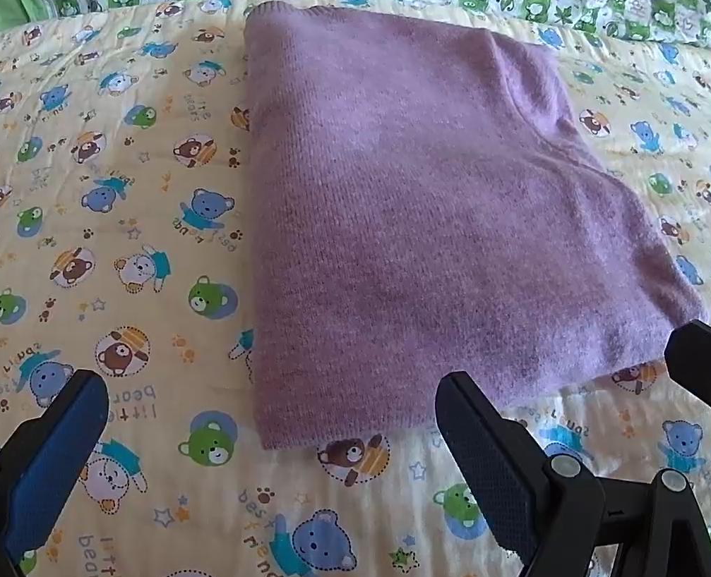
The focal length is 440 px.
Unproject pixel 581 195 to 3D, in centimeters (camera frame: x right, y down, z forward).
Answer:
(12.6, -4.7, 21.3)

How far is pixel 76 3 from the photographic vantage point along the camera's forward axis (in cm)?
34.9

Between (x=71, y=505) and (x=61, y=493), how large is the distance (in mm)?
116

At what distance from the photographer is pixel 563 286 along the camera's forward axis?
18.7 cm

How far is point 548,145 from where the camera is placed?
260mm

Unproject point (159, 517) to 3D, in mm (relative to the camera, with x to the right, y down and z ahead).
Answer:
(-79, 103, 157)

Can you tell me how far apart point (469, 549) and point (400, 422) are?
0.234 feet

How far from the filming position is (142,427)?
7.15 inches

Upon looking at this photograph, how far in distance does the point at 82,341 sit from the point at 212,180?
13.7cm

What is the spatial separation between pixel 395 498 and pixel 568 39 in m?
0.51

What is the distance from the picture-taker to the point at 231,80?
319mm

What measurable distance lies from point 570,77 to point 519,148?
0.677 ft

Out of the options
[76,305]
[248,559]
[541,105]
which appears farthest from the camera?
[541,105]

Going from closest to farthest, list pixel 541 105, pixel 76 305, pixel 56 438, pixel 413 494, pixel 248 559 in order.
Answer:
pixel 56 438, pixel 248 559, pixel 413 494, pixel 76 305, pixel 541 105

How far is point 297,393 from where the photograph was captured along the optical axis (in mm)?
170

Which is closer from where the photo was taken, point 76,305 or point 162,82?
point 76,305

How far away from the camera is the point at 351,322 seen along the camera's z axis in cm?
18.2

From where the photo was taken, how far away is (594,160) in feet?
0.82

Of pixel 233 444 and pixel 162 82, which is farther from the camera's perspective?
pixel 162 82

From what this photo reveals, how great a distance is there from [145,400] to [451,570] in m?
0.16

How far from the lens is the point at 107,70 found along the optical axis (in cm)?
31.1

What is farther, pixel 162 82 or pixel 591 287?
pixel 162 82

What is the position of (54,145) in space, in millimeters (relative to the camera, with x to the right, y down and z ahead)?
(-242, -116, 279)
